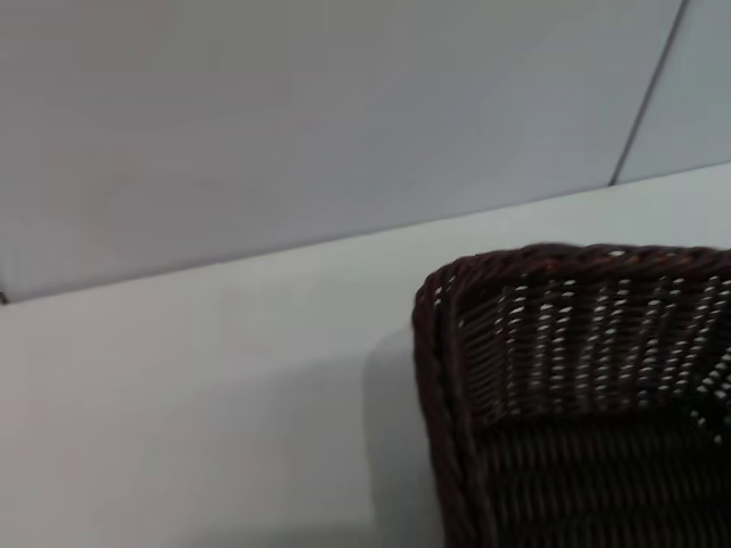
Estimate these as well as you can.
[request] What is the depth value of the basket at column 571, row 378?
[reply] About 426 millimetres from the camera.
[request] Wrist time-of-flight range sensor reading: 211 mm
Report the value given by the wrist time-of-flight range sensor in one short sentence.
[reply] The wrist time-of-flight range sensor reads 211 mm.
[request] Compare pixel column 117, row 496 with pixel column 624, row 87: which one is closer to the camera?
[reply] Pixel column 117, row 496 sits closer.
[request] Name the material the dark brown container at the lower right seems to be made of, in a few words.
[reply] Woven wicker or rattan-like strands
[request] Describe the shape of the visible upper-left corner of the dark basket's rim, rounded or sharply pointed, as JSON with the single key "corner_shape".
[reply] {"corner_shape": "rounded"}
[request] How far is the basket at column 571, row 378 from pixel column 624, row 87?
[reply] Around 217 millimetres.
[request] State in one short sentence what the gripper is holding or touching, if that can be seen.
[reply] No gripper is visible in the photo, so nothing can be seen being held or touched.
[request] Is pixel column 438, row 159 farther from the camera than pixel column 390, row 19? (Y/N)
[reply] Y
